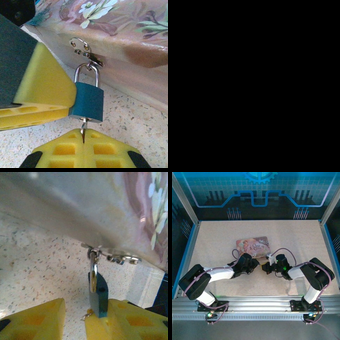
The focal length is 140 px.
Query: distance camera the padlock at (88,101)
Result: 0.090 m
Query: distance camera the tin box at (138,31)
Result: 0.069 m
Query: distance camera the key at (82,127)
Result: 0.089 m
Query: distance camera pixel (110,53)
Result: 0.087 m
Query: distance camera pixel (129,140)
Result: 0.123 m
